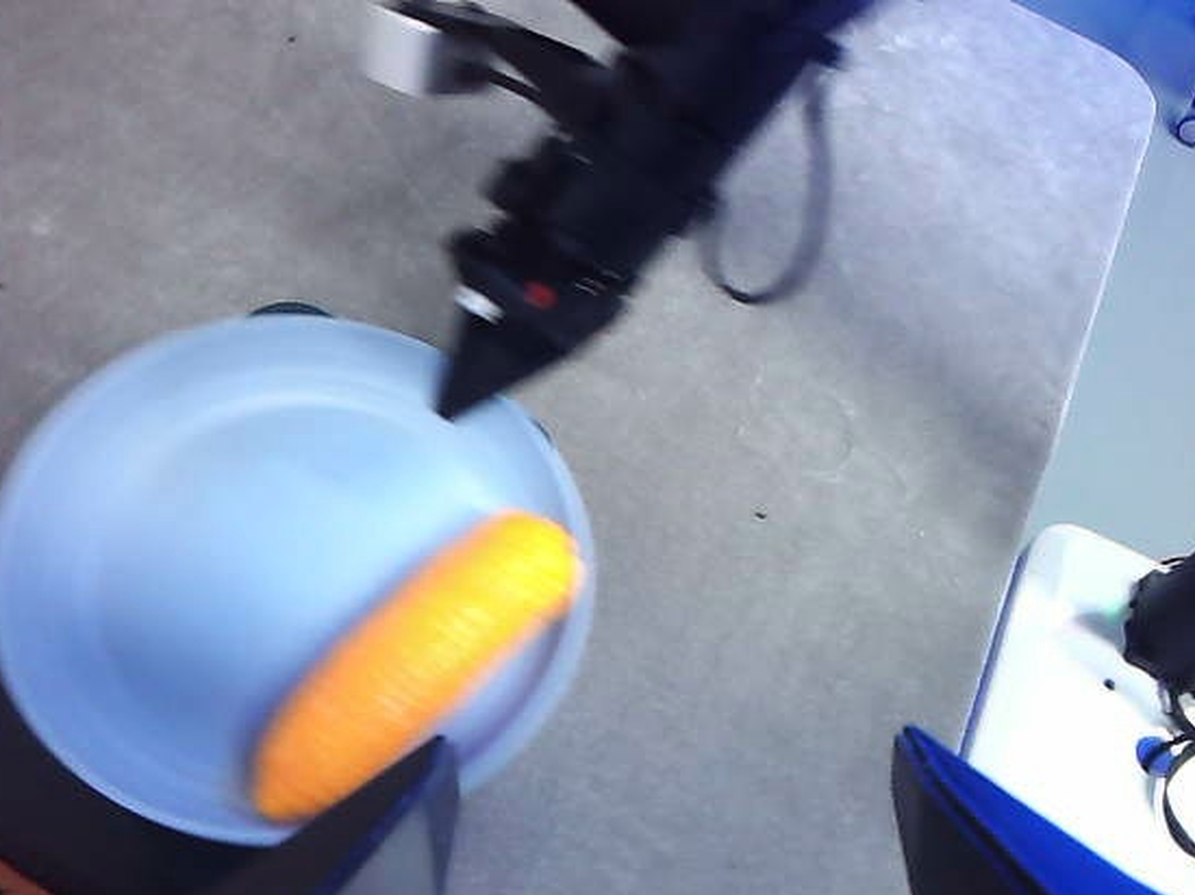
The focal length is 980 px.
Checking: how far is the blue plate at [235, 487] from my camera right now? [cm] Just the number. 39
Estimate the actual length of the orange-yellow corn at [485, 596]. [cm] Just the number. 15
Looking at the picture, what's the actual width of the orange-yellow corn at [485, 596]? [cm] Just the number. 5
How far is it from the blue plate at [235, 487] over to the orange-yellow corn at [485, 596]? [cm] Just the number. 11
